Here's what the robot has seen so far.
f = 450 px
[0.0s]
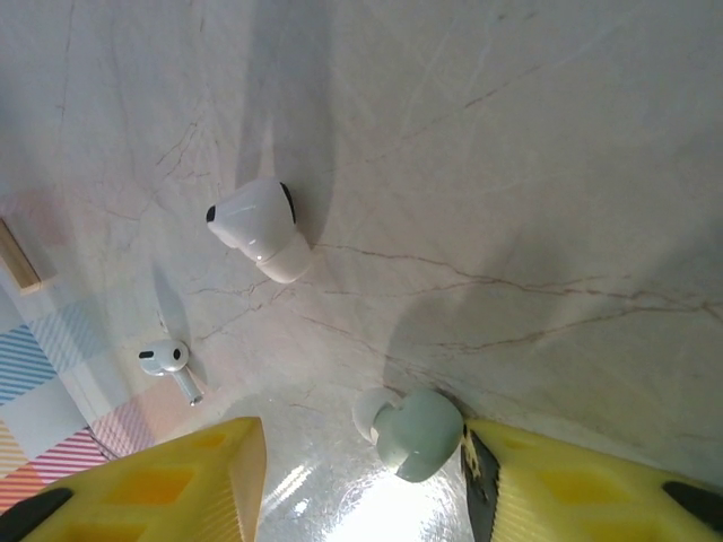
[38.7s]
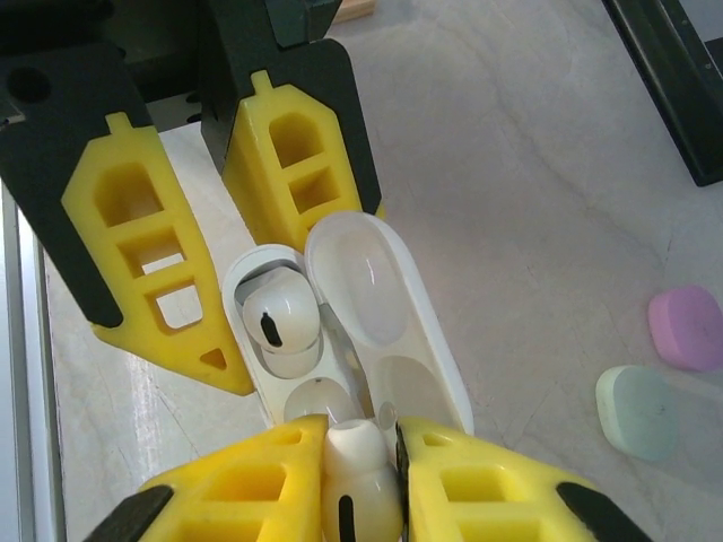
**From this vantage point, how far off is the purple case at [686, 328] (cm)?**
approximately 29.7 cm

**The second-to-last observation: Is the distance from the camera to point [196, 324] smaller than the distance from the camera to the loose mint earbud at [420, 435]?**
nope

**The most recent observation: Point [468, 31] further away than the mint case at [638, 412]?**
yep

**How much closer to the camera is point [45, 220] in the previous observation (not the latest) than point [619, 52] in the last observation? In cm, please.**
11.7 cm

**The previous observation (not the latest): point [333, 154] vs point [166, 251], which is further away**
point [166, 251]

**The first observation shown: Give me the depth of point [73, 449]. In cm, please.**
approximately 64.8 cm

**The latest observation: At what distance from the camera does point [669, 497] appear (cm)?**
approximately 29.6 cm

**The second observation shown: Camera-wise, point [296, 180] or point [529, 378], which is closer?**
point [296, 180]

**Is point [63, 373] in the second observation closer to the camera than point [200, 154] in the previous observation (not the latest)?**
nope

